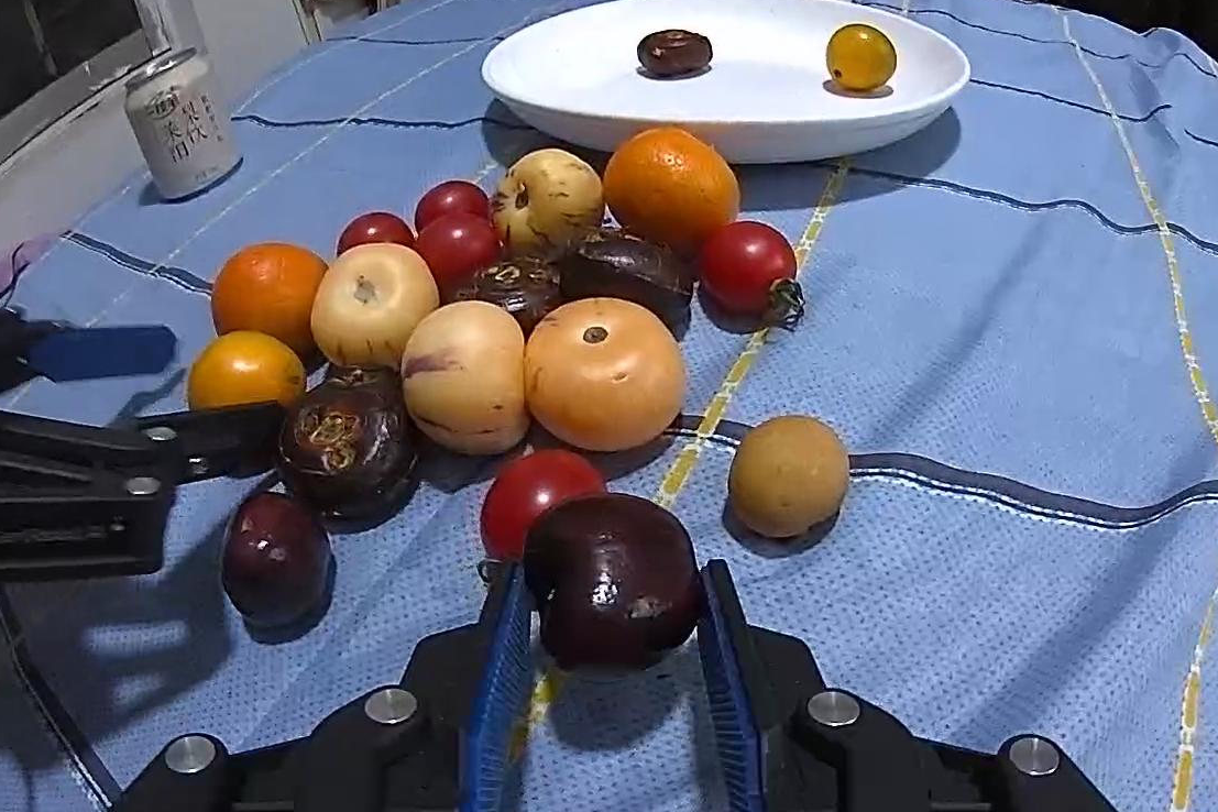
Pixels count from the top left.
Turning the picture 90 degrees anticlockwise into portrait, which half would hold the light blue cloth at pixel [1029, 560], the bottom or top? top
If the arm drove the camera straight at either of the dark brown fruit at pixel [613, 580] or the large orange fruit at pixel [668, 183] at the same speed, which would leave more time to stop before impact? the large orange fruit
